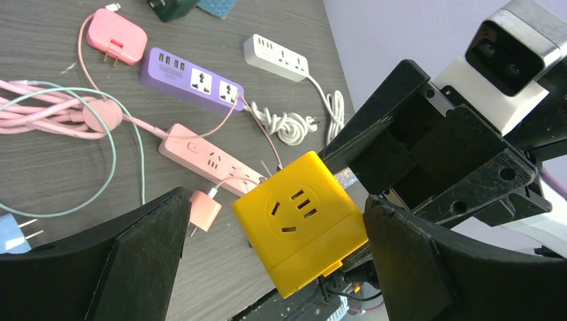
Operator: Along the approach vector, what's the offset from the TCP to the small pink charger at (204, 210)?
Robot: Approximately 0.120 m.
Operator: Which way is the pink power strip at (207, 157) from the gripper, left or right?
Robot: Left.
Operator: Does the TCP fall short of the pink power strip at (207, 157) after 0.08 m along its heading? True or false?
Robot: True.
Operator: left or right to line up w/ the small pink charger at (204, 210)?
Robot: Left.
